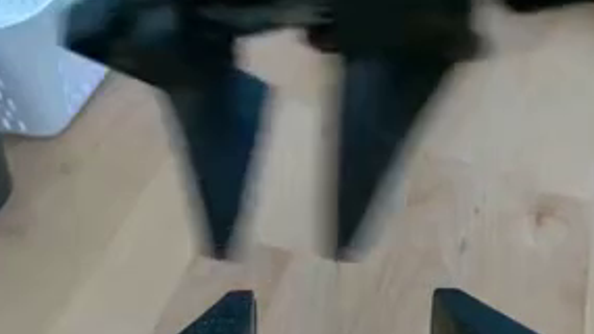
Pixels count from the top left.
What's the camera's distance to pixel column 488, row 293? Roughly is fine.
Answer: 32 cm
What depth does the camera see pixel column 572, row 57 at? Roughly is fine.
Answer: 45 cm
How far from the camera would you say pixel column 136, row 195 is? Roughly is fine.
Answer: 37 cm
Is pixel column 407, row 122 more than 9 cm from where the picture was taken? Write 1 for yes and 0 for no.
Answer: 1
